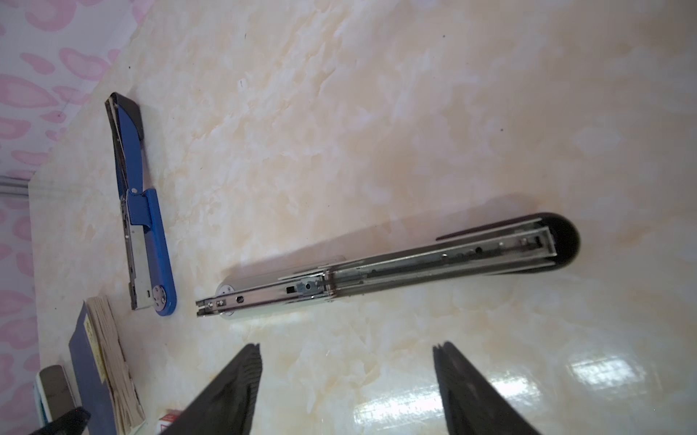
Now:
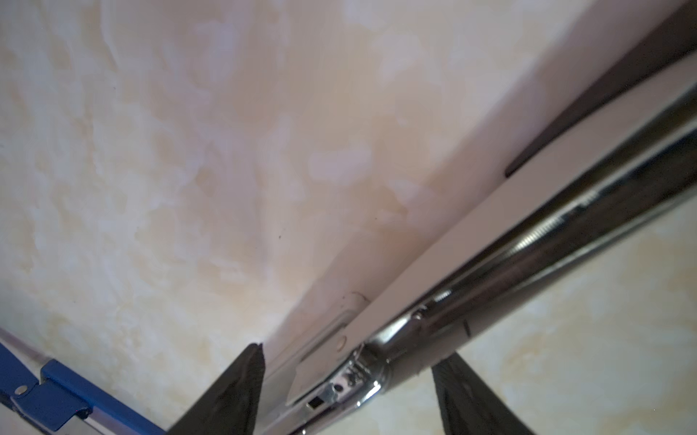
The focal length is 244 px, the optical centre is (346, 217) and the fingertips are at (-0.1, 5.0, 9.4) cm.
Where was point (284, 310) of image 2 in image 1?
[302, 244]
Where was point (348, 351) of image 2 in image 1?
[322, 267]
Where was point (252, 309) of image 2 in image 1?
[287, 232]
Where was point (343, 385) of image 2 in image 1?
[310, 285]
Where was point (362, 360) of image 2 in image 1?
[326, 278]
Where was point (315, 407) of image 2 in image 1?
[289, 292]
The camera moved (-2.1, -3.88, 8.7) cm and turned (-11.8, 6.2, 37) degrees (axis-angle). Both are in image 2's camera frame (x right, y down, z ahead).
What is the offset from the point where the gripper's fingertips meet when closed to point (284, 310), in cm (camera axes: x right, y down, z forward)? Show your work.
Same point in image 1: (302, 244)
Lens distortion: small
Corrected for the turn = (302, 244) rotated by (11.8, -6.2, -37) degrees = (286, 227)
Shift in y = 227 - 310 = -83 px
Pixels from centre = 227 - 217 = 10 px
Depth = (focal length · move down - pixels from centre · move ahead) / shift = (244 · (-3.88) - 10 · 8.7) / (-83) = (-946.72 - 87) / (-83) = -1033.72 / (-83) = 12.5 cm
Right of the camera ≈ -3.2 cm
Down from the camera ≈ 4.4 cm
Offset = (right, down, depth) - fingertips = (-3.2, 4.4, 12.5) - (-0.1, 5.0, 9.4) = (-3.1, -0.6, 3.1) cm
Between the fingers? no
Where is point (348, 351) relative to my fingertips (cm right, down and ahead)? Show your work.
Same point in image 1: (322, 267)
Lens distortion: small
Corrected for the turn = (322, 267) rotated by (11.8, -6.2, -37) degrees = (317, 232)
Shift in y = 232 - 351 = -119 px
Pixels from centre = 232 - 217 = 15 px
Depth = (focal length · move down - pixels from centre · move ahead) / shift = (244 · (-3.88) - 15 · 8.7) / (-119) = (-946.72 - 130.5) / (-119) = -1077.22 / (-119) = 9.1 cm
Right of the camera ≈ 0.1 cm
Down from the camera ≈ 4.7 cm
Offset = (right, down, depth) - fingertips = (0.1, 4.7, 9.1) - (-0.1, 5.0, 9.4) = (0.2, -0.3, -0.3) cm
Between the fingers? yes
